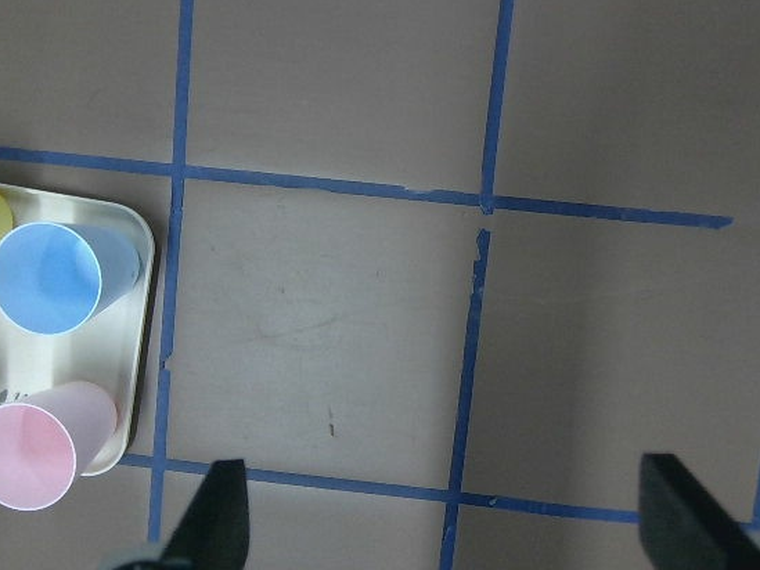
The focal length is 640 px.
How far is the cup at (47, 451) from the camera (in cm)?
45.5
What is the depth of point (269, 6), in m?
0.484
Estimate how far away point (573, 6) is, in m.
0.474
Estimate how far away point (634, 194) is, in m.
0.485
